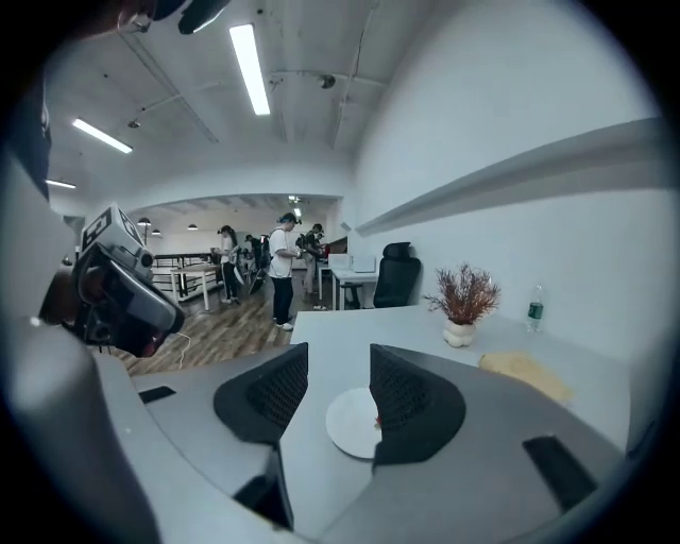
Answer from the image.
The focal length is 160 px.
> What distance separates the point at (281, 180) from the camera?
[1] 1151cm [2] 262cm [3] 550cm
[2]
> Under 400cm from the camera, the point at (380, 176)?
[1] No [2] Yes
[2]
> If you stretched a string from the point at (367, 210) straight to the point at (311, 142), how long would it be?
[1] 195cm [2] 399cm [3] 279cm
[1]
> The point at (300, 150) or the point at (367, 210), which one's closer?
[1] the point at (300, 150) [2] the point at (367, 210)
[2]
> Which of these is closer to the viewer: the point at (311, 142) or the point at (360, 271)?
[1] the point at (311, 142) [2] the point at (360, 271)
[2]
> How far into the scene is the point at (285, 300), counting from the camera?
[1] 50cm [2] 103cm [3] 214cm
[3]
